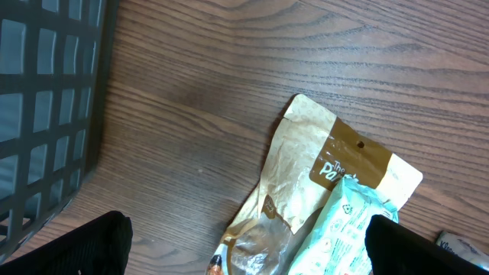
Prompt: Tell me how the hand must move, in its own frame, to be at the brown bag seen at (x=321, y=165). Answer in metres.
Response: Shift 0.068 metres to the right, 0.046 metres down and 0.116 metres forward.

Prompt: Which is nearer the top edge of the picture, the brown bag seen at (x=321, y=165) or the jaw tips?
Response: The brown bag seen at (x=321, y=165) is nearer the top of the picture than the jaw tips.

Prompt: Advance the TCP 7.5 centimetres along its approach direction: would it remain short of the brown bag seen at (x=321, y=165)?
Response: Yes

